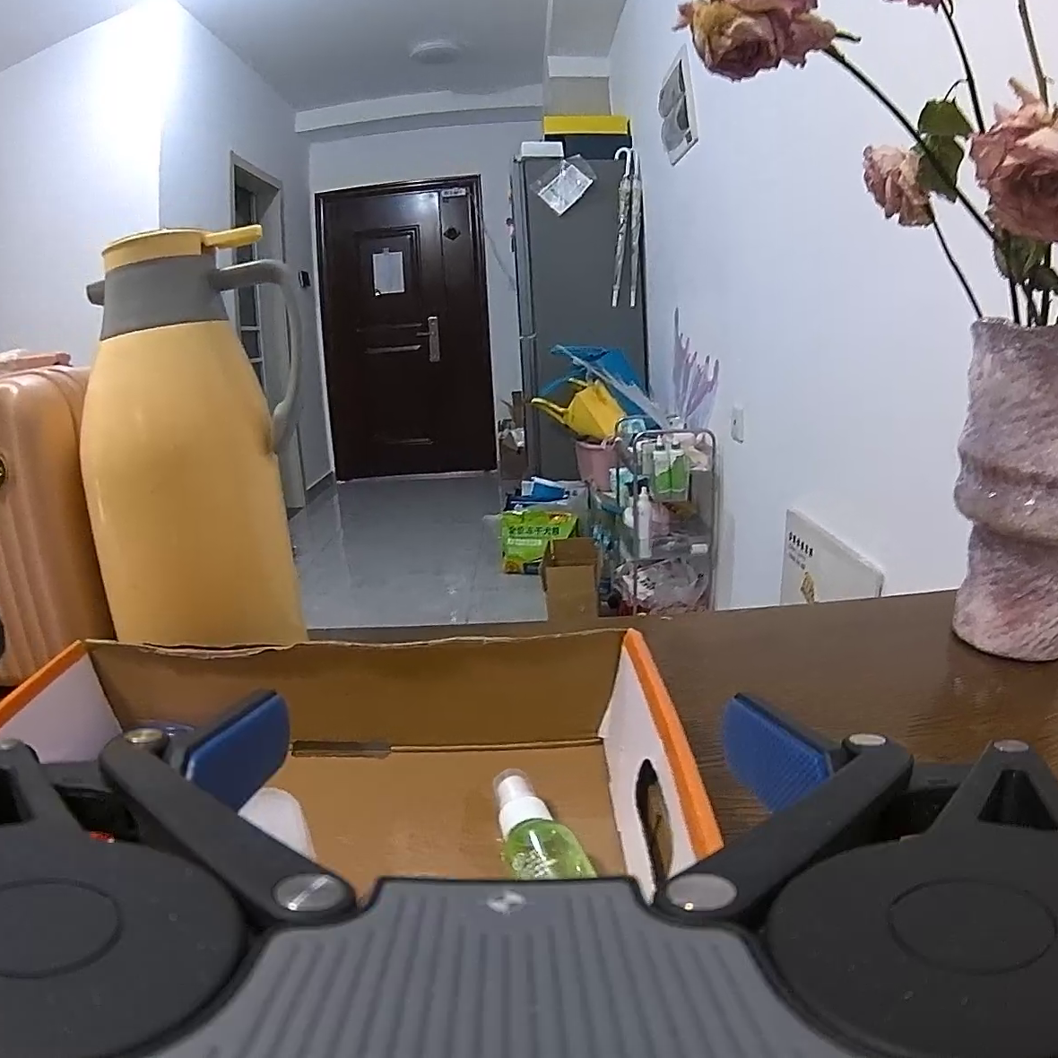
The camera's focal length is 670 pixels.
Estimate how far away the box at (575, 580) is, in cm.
211.8
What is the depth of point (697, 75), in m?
1.578
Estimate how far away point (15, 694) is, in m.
0.274
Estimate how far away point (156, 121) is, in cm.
206.9
